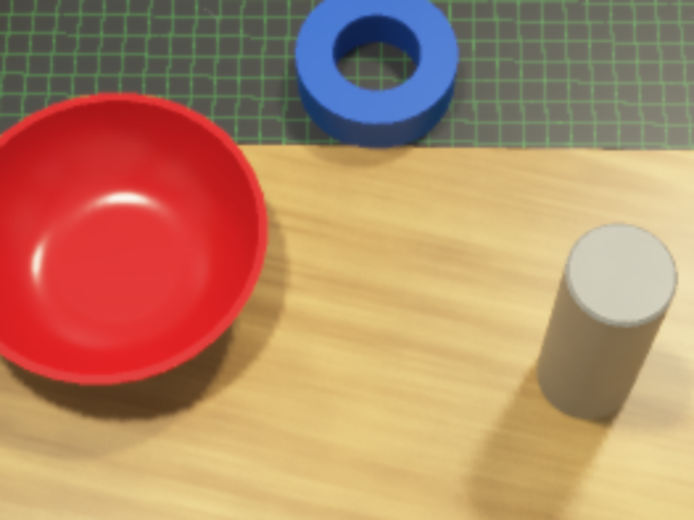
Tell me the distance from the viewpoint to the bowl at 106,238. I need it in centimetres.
around 56.7 cm
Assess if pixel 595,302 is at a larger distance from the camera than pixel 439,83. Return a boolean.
false
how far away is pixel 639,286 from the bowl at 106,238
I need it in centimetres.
around 19.4 cm
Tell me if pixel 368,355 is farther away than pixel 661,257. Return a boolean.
true
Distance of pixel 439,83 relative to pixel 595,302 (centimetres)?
around 13.5 cm
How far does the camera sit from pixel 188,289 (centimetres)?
around 55.9 cm
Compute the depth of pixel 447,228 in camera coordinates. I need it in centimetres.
around 57.3 cm
